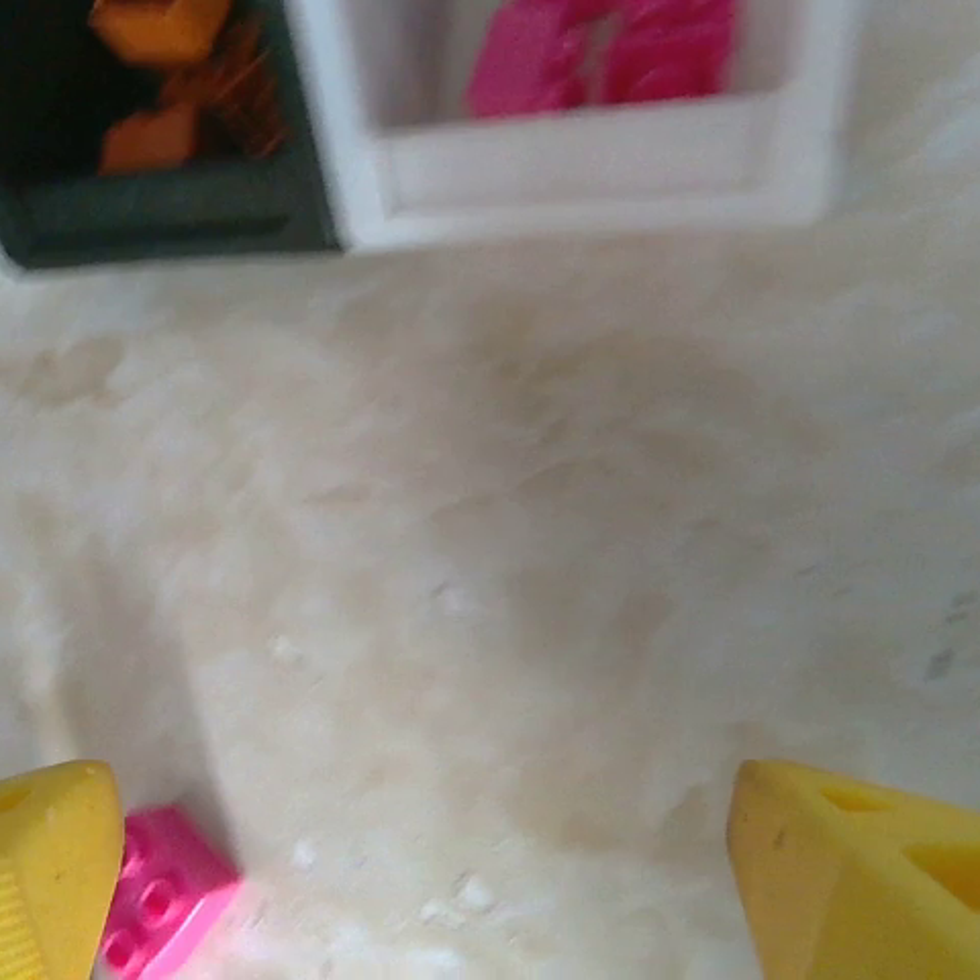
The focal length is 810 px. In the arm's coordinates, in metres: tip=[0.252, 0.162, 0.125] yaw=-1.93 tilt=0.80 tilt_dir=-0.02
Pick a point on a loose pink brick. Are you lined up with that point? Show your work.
Loose pink brick: pixel (166, 889)
Spot straight below the gripper: (576, 766)
Gap right in the image ≈ -0.100 m
Gap up in the image ≈ -0.029 m
Image right, in the arm's axes = (cos(yaw), sin(yaw)) = (cos(-1.93), sin(-1.93)) = (-0.352, -0.936)
Image up, in the arm's axes = (-sin(yaw), cos(yaw)) = (0.936, -0.352)
Move = gap right × image right + gap up × image up = -0.100 × (-0.352, -0.936) + (-0.029) × (0.936, -0.352) = (0.008, 0.104) m
Goal = tip + move = (0.252, 0.162) + (0.008, 0.104) = (0.260, 0.266) m
Length of the move = √(0.008² + 0.104²) = 0.104 m
Lined up (within 0.02 m)? 0.104 ≥ 0.02, so no
